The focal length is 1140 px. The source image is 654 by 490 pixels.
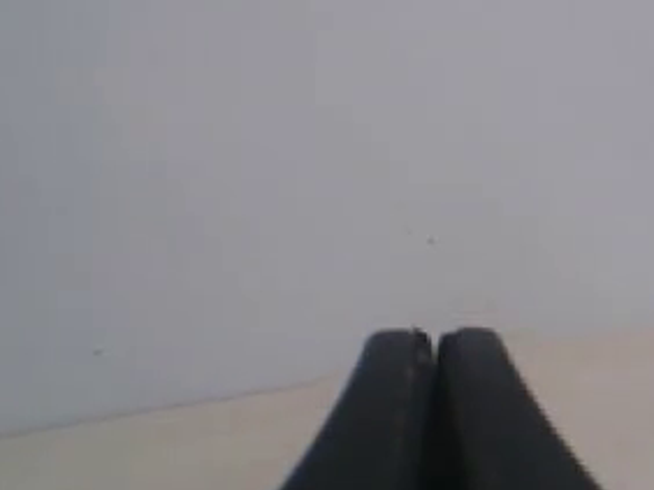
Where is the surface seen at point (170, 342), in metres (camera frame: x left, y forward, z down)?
(0.095, 0.724, 0.058)

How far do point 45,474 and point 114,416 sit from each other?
6.5cm

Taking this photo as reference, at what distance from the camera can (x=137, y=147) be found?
673mm

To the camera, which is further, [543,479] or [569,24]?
[569,24]

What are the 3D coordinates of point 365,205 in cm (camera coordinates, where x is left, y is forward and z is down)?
(-2.3, 69.6, -2.4)

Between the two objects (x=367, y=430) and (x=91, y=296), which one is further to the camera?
(x=91, y=296)

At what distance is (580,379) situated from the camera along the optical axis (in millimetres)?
694

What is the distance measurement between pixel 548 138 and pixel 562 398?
0.503 ft

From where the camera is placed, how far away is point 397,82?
666 mm

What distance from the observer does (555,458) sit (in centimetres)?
9.2

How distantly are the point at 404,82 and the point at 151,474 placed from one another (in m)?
0.261

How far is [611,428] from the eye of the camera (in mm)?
639

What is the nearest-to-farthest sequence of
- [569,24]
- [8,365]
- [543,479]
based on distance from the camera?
[543,479]
[569,24]
[8,365]

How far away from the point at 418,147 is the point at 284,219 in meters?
0.092

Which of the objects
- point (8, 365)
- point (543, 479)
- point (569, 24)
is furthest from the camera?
point (8, 365)

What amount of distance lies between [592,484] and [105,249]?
62.7 centimetres

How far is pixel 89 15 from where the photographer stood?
640 millimetres

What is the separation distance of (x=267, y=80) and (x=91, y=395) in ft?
0.744

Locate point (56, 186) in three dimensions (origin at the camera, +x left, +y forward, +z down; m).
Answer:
(0.156, 0.680, -0.035)

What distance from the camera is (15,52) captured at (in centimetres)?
64.7

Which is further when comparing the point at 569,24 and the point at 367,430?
the point at 569,24

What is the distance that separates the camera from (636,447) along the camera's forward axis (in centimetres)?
61.7

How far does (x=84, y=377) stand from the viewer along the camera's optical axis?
0.730 m
